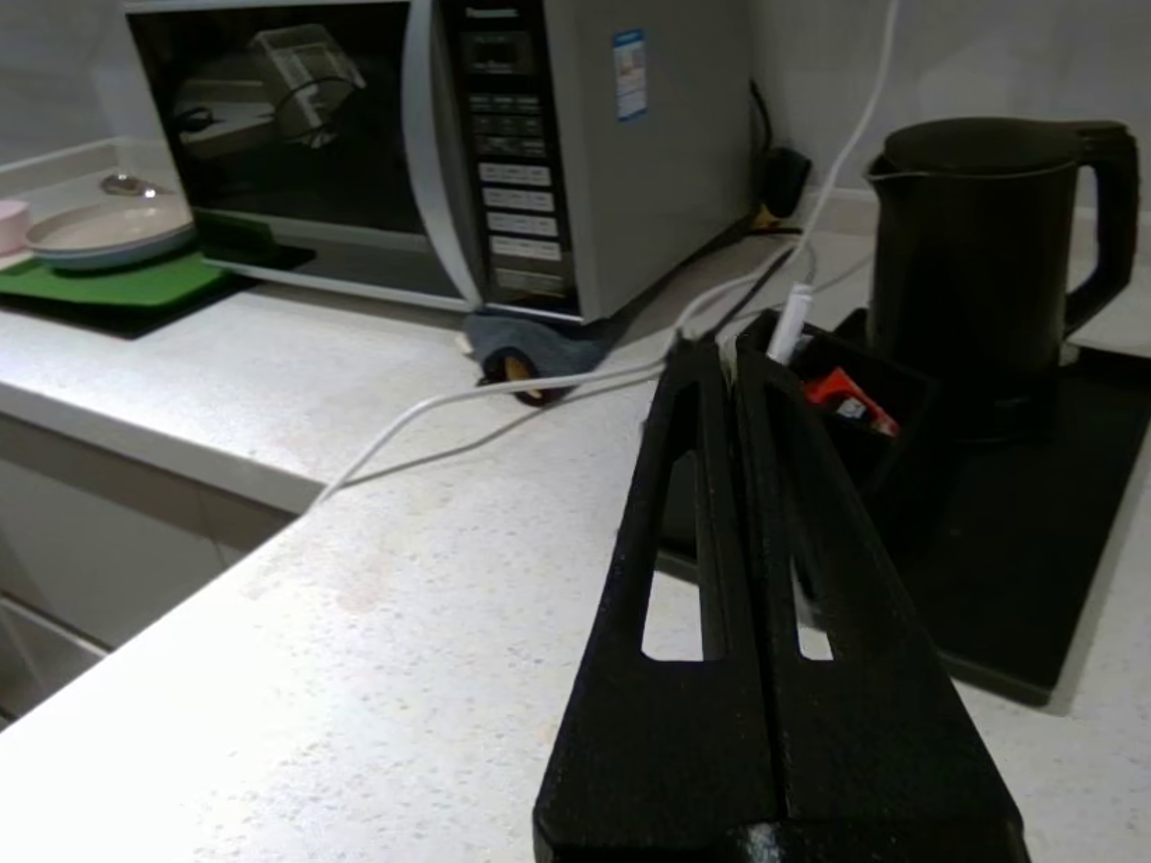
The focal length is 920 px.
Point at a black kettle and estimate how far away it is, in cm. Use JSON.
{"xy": [974, 178], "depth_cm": 52.2}
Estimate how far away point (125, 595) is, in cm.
96.5
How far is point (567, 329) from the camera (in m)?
0.751
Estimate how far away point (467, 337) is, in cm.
75.0
